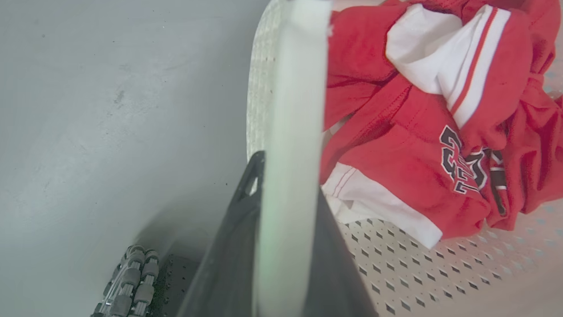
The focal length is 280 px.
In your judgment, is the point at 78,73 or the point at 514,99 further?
the point at 78,73

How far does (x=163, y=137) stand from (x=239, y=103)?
0.120 metres

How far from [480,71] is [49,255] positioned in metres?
0.583

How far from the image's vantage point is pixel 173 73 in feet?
1.224

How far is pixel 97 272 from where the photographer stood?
44.9 cm

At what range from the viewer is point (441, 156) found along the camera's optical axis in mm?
222

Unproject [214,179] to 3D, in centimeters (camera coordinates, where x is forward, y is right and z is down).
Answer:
(44.7, -10.6, 3.2)

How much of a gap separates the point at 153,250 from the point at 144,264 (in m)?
0.084

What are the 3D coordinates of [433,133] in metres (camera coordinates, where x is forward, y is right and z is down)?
(0.223, 0.124, -0.021)

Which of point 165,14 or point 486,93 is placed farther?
point 165,14

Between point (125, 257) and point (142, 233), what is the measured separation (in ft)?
0.130

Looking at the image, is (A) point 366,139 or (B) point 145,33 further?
(B) point 145,33

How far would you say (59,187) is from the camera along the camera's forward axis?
0.389 m

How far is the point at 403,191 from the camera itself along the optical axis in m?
0.232

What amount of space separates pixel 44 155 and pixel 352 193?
0.401 meters

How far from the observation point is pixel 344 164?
0.770 ft

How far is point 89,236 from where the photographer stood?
16.73 inches

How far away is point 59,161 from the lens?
14.84 inches

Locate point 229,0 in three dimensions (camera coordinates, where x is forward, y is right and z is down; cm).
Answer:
(35.5, -6.9, -20.9)

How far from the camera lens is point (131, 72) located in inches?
14.18

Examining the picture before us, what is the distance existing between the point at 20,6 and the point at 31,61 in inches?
2.52
